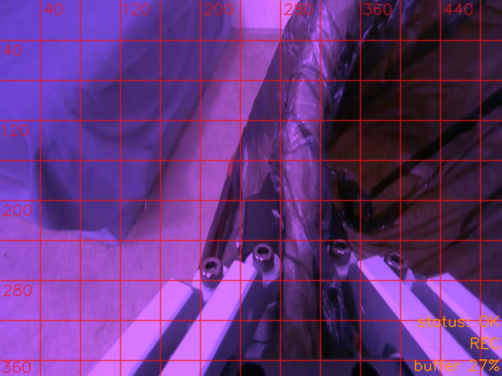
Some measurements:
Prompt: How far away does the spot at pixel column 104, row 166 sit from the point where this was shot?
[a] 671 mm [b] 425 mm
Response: [b] 425 mm

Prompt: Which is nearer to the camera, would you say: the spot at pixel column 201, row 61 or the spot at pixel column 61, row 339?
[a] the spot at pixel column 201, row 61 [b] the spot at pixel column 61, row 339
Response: [b] the spot at pixel column 61, row 339

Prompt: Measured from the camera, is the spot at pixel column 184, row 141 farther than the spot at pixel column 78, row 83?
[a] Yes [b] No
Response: [a] Yes

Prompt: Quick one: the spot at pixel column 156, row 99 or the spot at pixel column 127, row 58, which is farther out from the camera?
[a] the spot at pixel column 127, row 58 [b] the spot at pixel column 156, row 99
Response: [b] the spot at pixel column 156, row 99

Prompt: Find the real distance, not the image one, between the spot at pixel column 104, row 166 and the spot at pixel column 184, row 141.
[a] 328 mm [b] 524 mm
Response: [a] 328 mm

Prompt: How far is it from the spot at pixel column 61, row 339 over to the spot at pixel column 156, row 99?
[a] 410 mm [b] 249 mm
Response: [a] 410 mm

